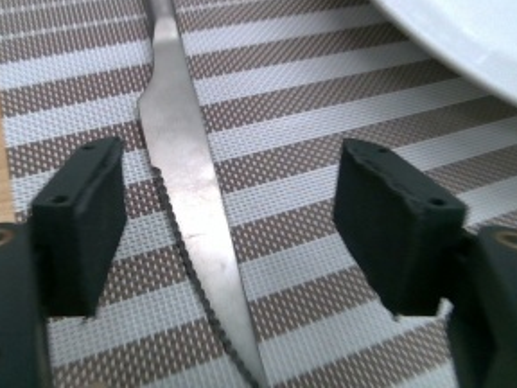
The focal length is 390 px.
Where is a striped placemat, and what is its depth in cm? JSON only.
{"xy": [293, 92], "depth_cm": 14.9}
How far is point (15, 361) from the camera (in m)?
0.047
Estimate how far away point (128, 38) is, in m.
0.150
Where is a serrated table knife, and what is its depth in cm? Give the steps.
Pixel: (189, 167)
Edge pixels: (163, 181), (214, 169)
Apparent span = √((214 - 163)² + (181 - 169)²) = 52 px
Real span ≈ 1.7 cm
Distance from the camera = focal length · real span / apparent span = 390 · 1.7 / 52 = 12.8 cm
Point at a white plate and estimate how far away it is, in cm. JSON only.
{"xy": [489, 29], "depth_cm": 16.8}
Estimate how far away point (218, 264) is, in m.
0.116
